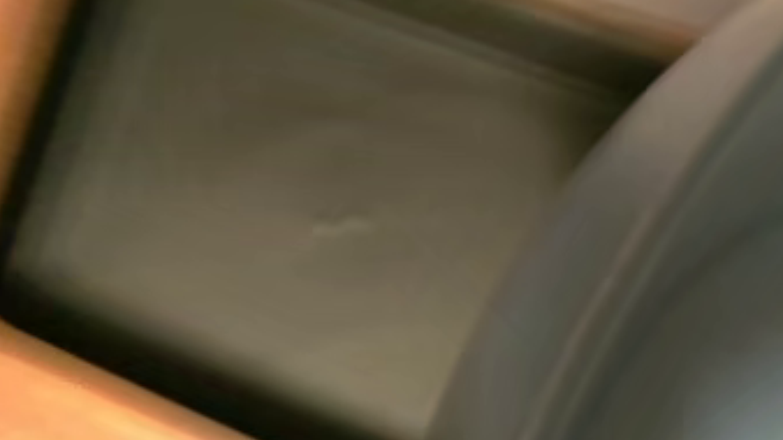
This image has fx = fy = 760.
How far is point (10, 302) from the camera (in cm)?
34.1
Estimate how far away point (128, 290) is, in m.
0.331
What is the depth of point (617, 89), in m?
0.293
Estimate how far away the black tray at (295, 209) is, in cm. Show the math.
True size ~ 18.5 cm
Edges: (195, 407), (378, 10)
Apparent size = sqrt((378 - 195)**2 + (407 - 10)**2) = 437 px
Distance = focal length * true size / apparent size = 760 * 18.5 / 437 = 32.2 cm
